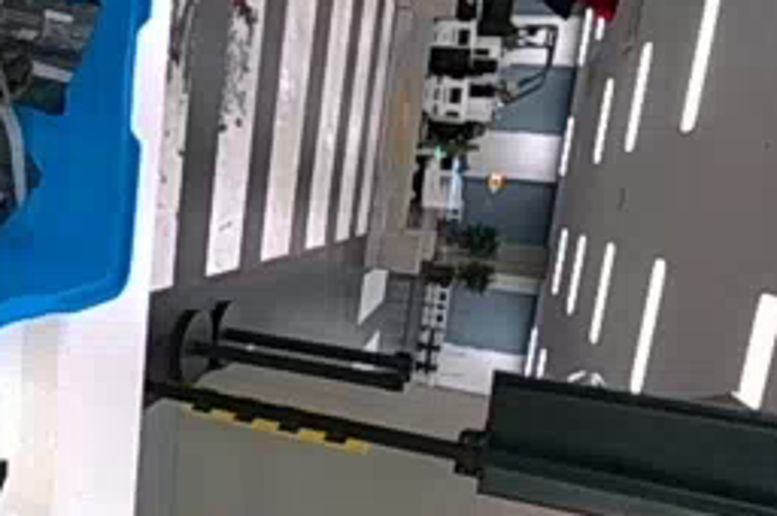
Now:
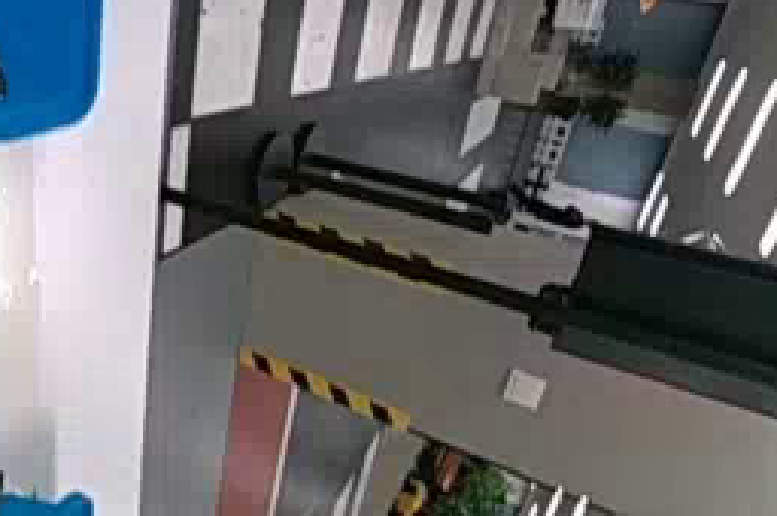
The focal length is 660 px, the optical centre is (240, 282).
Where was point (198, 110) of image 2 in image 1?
hidden
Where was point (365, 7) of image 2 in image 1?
[264, 197]
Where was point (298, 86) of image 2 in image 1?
[212, 268]
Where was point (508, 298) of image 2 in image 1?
[431, 447]
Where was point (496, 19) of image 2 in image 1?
[374, 203]
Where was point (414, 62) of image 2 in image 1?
[309, 242]
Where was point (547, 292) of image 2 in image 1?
[466, 437]
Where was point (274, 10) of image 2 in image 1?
[187, 203]
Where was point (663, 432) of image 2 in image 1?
out of view
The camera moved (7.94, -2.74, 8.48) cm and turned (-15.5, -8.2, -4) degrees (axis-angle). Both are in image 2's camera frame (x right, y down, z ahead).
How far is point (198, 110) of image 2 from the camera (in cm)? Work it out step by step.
Same point in image 1: hidden, so can't triangulate
Depth by eye ≈ 206.3 cm
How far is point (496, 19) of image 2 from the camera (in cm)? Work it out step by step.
Same point in image 1: (374, 203)
Lens distortion: small
With the camera's turn undone = (374, 203) rotated by (15.5, 8.2, 4) degrees = (503, 18)
Disparity in x = 503 - 496 = 7 px, too small to triangulate
Depth by eye ≈ 607.4 cm
